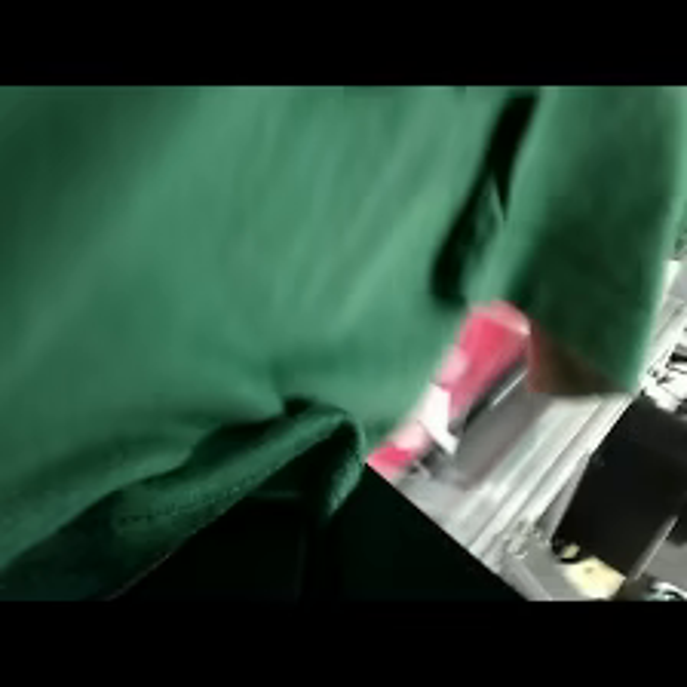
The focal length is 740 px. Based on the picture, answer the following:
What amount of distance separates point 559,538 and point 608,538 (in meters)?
0.050

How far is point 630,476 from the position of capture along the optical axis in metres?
0.560

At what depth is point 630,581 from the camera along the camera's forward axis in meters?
0.605

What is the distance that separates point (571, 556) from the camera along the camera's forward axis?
0.652 meters

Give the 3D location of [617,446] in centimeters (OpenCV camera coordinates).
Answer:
(22.9, 7.0, 56.7)

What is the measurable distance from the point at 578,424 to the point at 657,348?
15.3 centimetres

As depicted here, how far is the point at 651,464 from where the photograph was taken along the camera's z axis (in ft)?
1.816

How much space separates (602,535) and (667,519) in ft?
0.200

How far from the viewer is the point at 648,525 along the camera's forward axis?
0.556m

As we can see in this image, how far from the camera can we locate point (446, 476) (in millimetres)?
374

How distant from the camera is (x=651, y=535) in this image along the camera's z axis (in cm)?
55.8

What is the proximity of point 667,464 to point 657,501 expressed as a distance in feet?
0.093

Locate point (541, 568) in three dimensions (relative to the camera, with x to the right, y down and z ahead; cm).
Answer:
(13.7, 13.3, 45.7)

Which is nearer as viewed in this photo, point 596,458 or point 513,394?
point 513,394

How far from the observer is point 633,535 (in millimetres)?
570

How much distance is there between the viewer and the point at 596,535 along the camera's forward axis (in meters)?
0.597

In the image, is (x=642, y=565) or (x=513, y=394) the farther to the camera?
(x=642, y=565)

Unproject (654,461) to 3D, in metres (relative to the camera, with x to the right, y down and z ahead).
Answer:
(0.252, 0.080, 0.553)

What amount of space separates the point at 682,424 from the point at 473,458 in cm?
27.4
